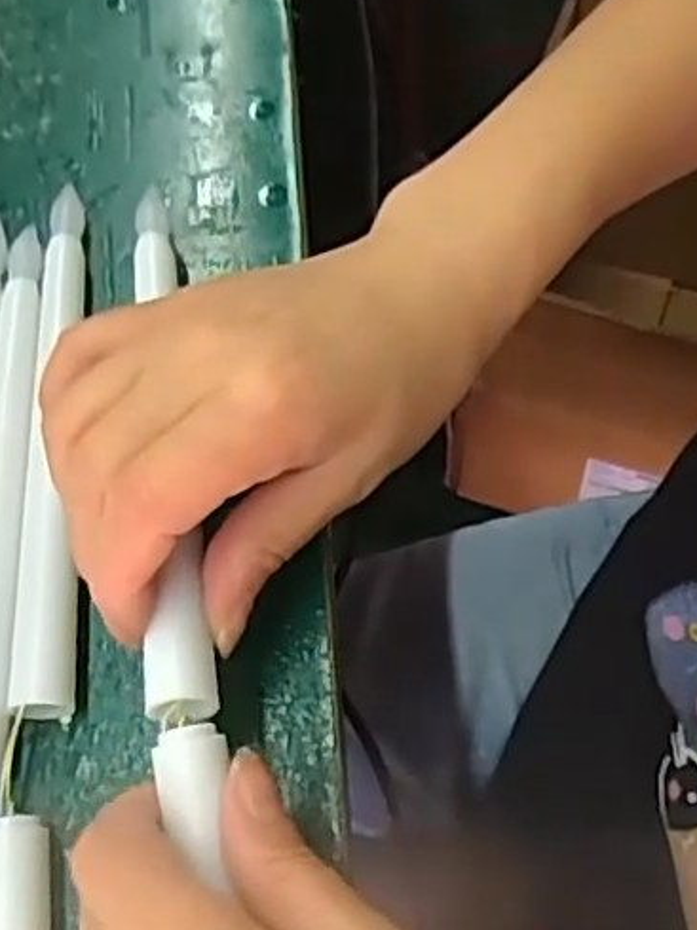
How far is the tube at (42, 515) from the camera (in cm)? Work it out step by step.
Opposite edges: (59, 194), (45, 718)
Physical span ~ 15.0 cm
Span in pixels = sqrt((59 - 45)**2 + (718 - 194)**2) = 524 px
Focal length ~ 1070 px
Depth = focal length * physical span / span in pixels = 1070 * 15.0 / 524 = 30.6 cm
